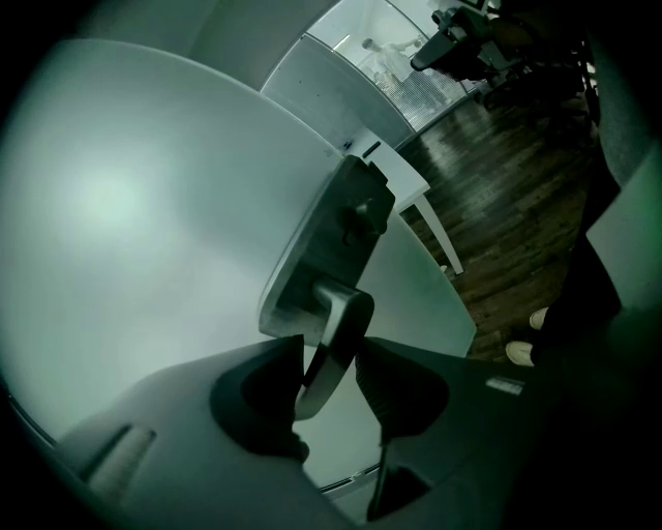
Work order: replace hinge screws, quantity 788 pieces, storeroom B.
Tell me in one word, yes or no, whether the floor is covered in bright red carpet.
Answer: No
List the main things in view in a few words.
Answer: Door, door handle, gripper, white table, wooden floor, shoes
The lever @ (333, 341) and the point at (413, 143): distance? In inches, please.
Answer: 119.2 in
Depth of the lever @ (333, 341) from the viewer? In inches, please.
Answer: 3.2 in
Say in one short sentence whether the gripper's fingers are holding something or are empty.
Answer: The gripper's fingers are closed around a metal door handle.
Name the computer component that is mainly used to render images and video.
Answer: The graphics card (GPU)
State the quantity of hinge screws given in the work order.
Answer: 788 pieces
